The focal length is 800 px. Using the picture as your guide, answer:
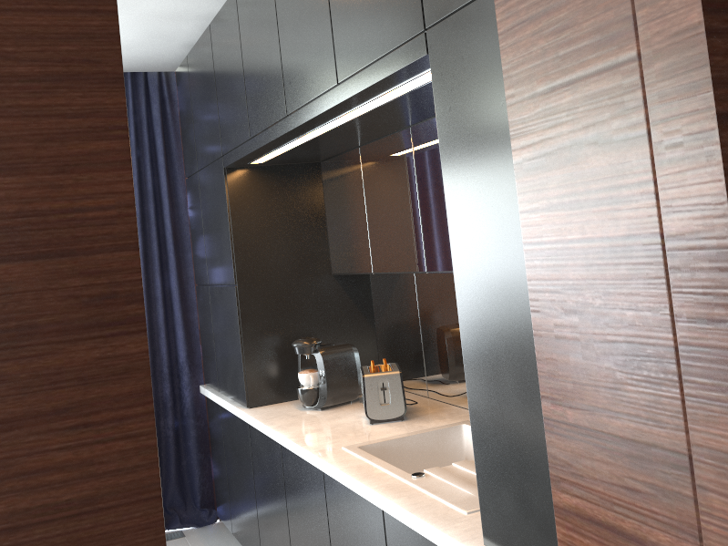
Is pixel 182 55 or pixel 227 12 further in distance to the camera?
pixel 182 55

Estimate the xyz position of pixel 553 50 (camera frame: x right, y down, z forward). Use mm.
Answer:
(281, -329, 1169)

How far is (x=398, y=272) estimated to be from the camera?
3.20 meters

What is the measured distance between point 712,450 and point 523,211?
1.51 ft

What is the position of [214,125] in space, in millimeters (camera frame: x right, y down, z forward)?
(-710, -700, 3772)

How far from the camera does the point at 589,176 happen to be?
3.72 ft

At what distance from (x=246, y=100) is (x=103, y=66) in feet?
8.67

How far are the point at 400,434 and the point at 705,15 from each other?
223 cm

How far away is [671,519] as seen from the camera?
108cm

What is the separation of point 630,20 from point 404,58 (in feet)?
3.11

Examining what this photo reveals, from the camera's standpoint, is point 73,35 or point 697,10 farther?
point 697,10

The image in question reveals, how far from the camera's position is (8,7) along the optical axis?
62 centimetres

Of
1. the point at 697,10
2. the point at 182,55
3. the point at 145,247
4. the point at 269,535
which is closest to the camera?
the point at 697,10

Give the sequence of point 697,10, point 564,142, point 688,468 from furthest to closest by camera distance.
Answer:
point 564,142 > point 688,468 > point 697,10

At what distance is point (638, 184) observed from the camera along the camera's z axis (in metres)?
1.05

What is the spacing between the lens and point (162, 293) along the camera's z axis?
4.55 m

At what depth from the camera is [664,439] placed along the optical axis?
1.07 metres

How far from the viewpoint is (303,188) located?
384cm

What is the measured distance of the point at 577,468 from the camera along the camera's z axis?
1250mm

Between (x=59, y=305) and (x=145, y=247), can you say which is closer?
(x=59, y=305)

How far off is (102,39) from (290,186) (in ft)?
10.4

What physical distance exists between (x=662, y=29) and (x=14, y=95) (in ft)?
2.45

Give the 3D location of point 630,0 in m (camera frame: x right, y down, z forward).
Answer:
(0.34, -0.35, 1.01)
